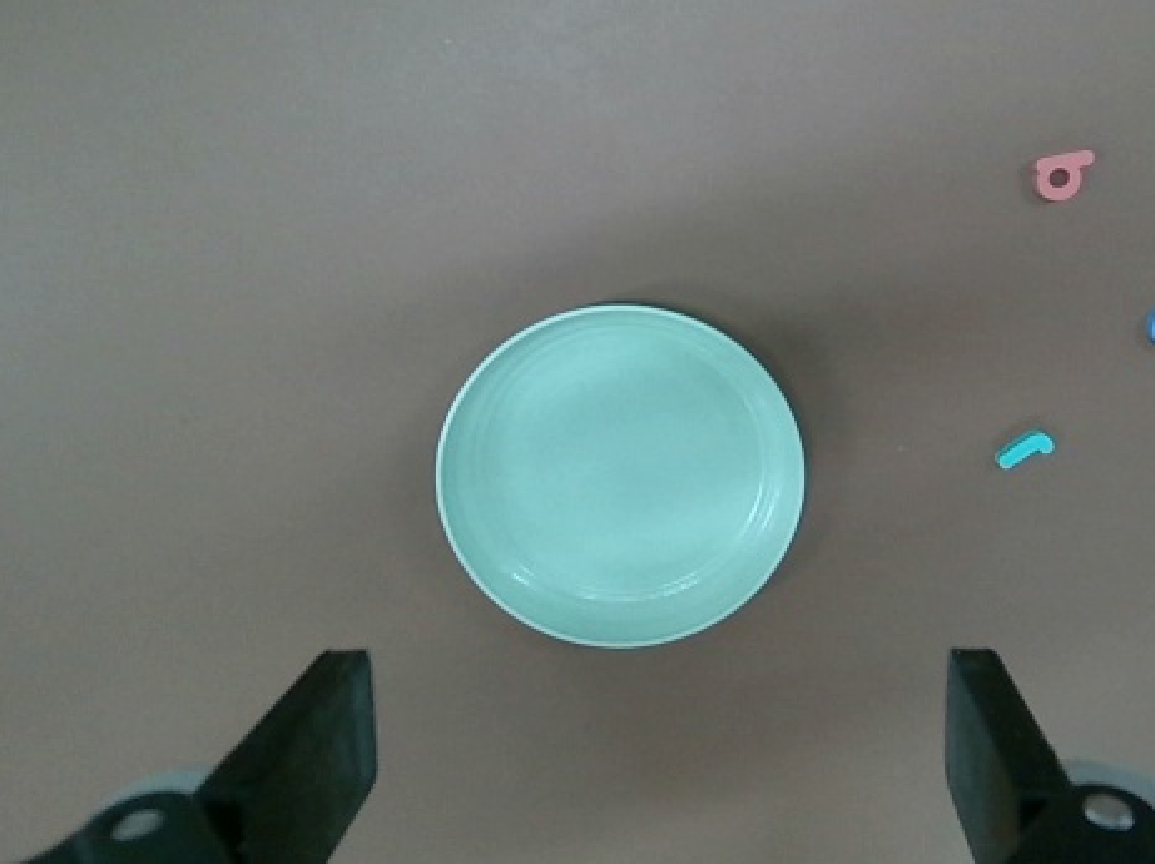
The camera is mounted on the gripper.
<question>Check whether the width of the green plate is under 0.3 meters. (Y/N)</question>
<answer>Y</answer>
